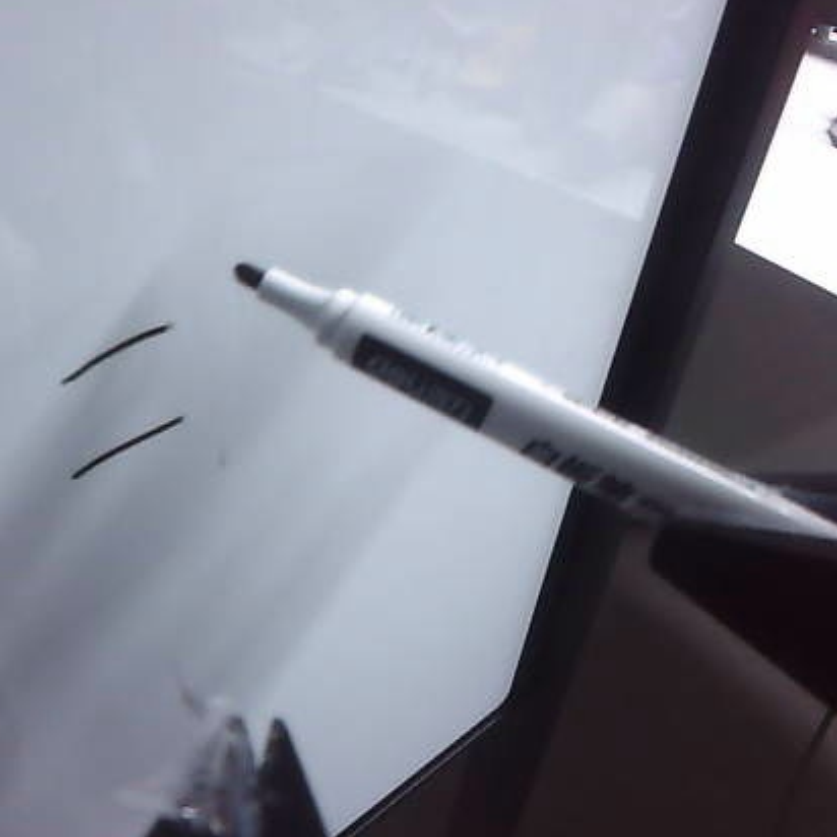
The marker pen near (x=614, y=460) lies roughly 10 centimetres from the fingertips.
